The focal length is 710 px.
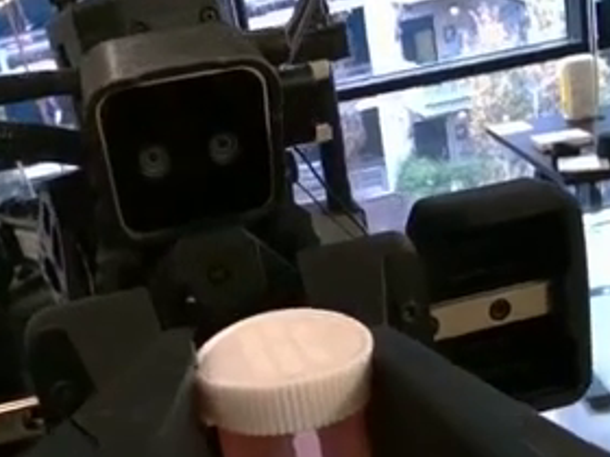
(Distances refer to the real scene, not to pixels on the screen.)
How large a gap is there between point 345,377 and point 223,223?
9.2 centimetres

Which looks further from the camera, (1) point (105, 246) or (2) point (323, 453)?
(1) point (105, 246)

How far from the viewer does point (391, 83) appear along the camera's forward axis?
11.470 ft

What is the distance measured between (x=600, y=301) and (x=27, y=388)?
3.011 meters

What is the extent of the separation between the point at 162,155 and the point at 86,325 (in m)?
0.050

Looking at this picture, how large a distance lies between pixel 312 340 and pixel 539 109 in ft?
12.215

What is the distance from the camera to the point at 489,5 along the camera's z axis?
11.345 ft

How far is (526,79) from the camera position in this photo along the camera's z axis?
3.548 meters

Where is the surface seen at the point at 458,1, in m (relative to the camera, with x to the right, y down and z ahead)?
(0.711, -1.074, 3.442)

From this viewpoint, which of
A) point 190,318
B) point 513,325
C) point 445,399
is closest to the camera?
point 445,399

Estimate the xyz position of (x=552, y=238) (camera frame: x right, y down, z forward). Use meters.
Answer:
(0.066, 0.003, 0.200)

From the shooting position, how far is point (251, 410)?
3.88 inches

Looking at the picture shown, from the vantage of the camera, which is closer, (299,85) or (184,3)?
(299,85)

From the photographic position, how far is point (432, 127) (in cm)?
358.0

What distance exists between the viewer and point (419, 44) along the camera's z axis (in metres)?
3.485

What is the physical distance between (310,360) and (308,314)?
0.039 feet

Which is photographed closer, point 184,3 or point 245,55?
point 245,55

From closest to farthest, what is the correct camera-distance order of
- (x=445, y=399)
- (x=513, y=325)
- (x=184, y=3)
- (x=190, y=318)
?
(x=445, y=399) → (x=190, y=318) → (x=513, y=325) → (x=184, y=3)

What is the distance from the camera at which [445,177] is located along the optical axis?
3.663 metres

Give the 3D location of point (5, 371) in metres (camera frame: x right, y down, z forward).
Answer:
(-0.071, 0.034, 0.160)

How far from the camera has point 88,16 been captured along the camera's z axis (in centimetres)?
23.7

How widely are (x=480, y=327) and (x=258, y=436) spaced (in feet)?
0.360

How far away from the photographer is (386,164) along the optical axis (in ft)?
11.875
